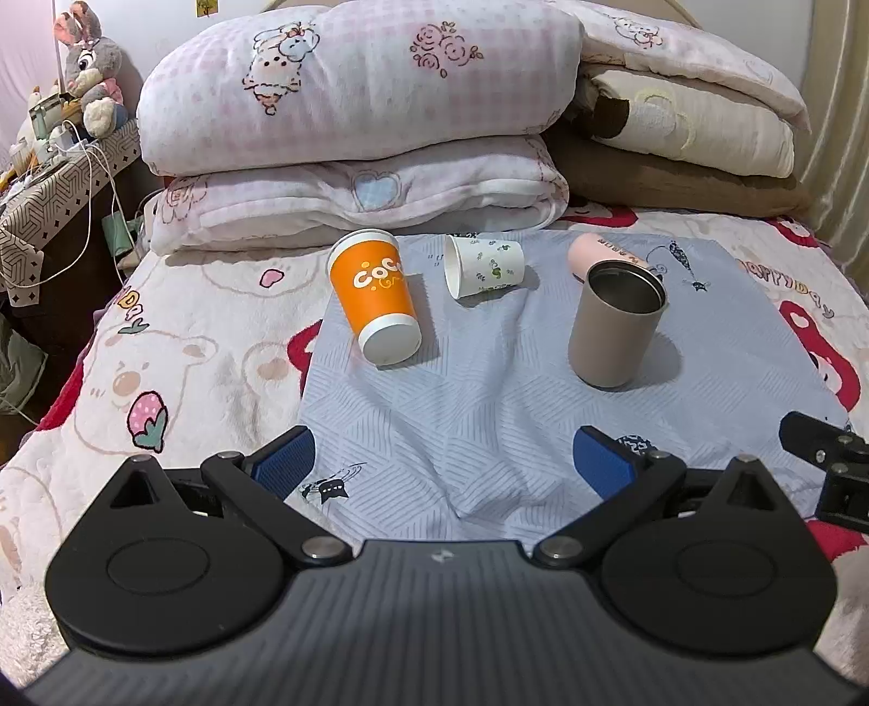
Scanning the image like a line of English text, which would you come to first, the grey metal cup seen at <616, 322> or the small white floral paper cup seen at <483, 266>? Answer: The small white floral paper cup.
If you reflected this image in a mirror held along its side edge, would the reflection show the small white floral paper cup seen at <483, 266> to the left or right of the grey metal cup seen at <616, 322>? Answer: Right.
